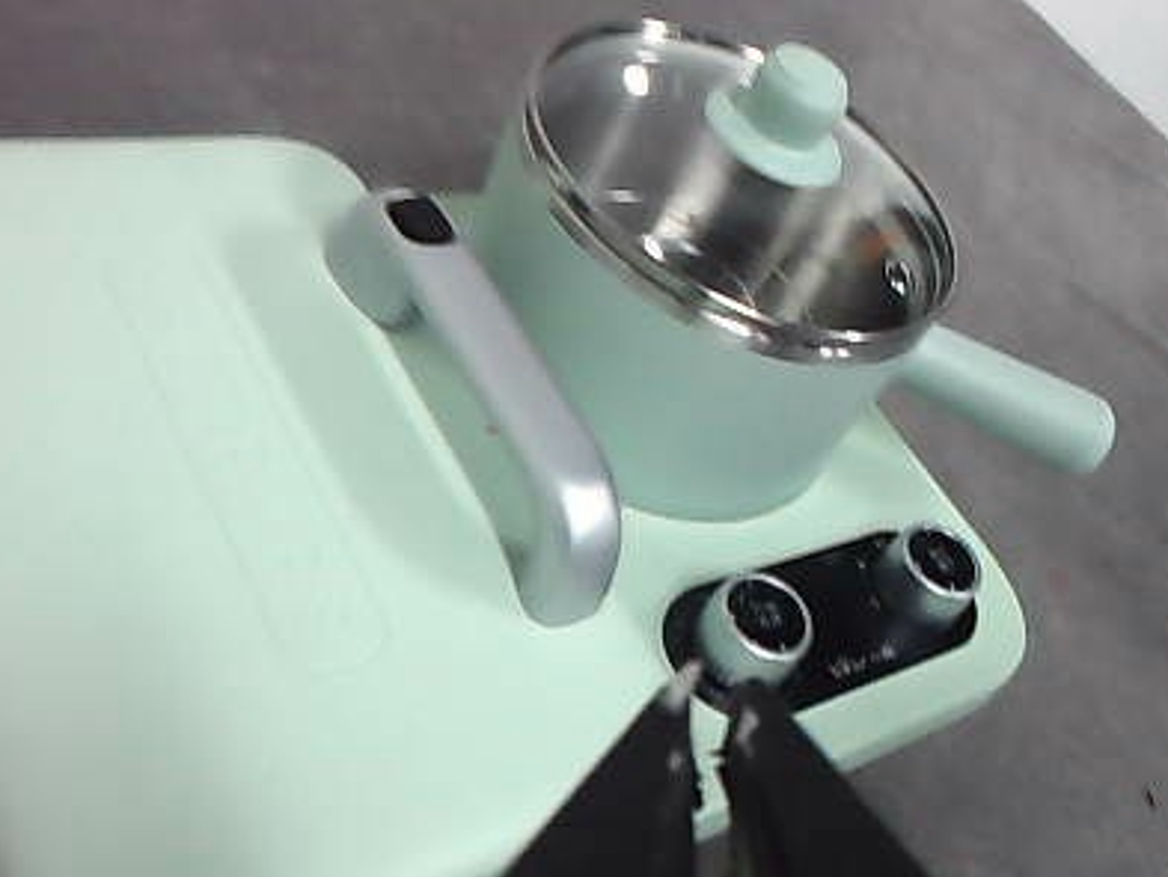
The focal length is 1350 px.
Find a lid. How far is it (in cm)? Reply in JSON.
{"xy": [711, 164], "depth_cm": 44.6}
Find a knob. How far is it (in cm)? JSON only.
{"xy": [753, 625], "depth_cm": 40.7}
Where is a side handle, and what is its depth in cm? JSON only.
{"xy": [402, 266], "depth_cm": 37.5}
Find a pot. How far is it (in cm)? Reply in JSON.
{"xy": [738, 325], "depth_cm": 38.8}
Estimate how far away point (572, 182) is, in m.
0.398
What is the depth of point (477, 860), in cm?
30.5
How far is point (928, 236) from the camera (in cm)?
47.3
